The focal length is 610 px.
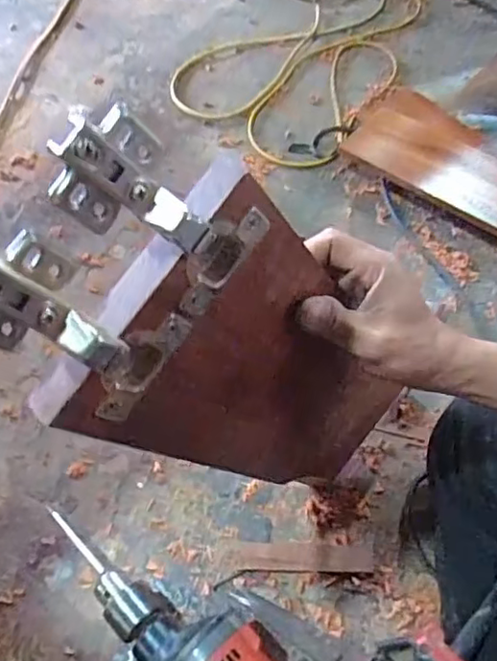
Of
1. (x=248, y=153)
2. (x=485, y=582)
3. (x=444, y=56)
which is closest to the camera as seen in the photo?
(x=485, y=582)

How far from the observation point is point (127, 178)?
0.26 metres

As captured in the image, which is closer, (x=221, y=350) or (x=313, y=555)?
(x=221, y=350)

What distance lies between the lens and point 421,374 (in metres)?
0.41

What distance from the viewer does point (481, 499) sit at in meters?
0.51

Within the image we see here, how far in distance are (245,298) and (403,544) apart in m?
0.38

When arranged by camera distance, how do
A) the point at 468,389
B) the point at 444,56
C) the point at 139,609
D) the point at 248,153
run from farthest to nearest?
1. the point at 444,56
2. the point at 248,153
3. the point at 139,609
4. the point at 468,389

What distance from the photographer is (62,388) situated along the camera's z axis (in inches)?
11.34

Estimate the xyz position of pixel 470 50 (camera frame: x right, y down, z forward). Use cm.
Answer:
(38.7, -48.8, 103.5)

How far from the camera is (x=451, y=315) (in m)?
0.74

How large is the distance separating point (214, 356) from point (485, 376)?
7.64 inches

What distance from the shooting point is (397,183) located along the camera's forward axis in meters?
0.83

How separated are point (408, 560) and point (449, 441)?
14.4 cm

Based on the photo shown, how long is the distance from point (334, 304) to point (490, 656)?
31.8cm

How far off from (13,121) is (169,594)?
767mm

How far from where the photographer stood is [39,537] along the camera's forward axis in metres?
0.63

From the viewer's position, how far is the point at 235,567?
1.951 feet

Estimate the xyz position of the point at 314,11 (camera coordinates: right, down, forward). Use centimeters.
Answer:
(11.9, -57.4, 108.2)

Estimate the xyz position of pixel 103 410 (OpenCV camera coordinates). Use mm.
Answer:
(-70, 39, 303)

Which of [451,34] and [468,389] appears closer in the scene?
[468,389]

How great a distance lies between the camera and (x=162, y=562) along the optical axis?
0.61m

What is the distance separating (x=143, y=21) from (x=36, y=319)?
1.03 meters
